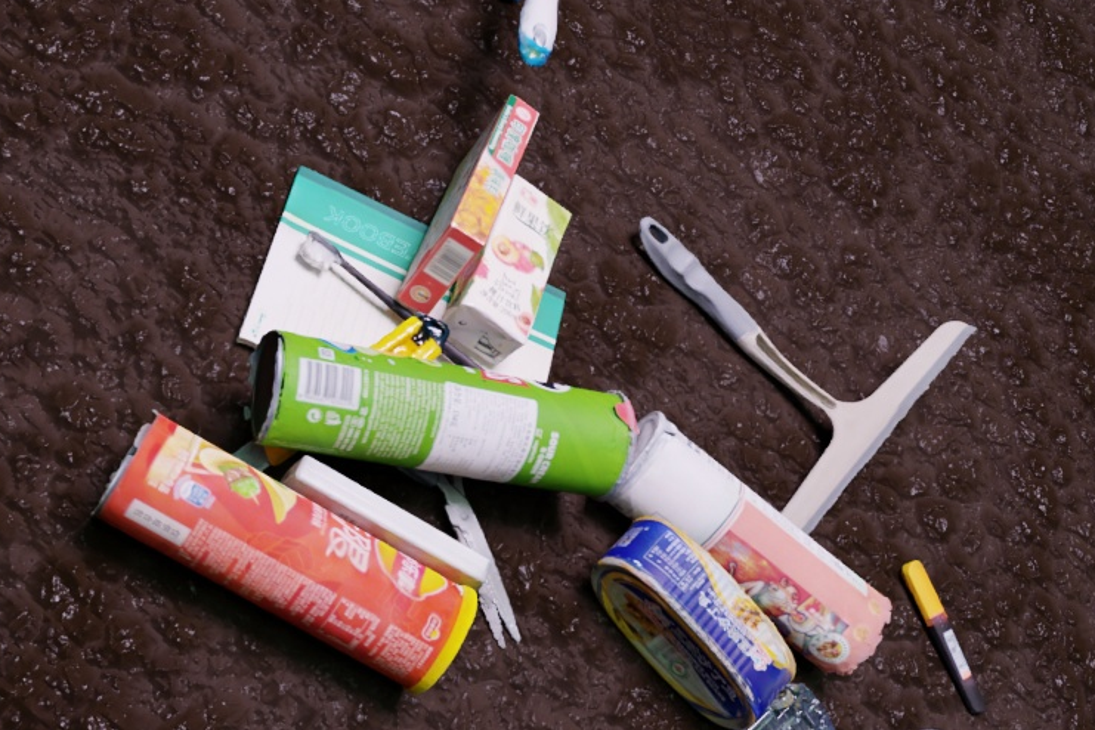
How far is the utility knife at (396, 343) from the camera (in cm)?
84.1
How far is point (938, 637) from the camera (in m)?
1.017
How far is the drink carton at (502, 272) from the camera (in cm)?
92.0
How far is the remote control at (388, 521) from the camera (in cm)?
81.7
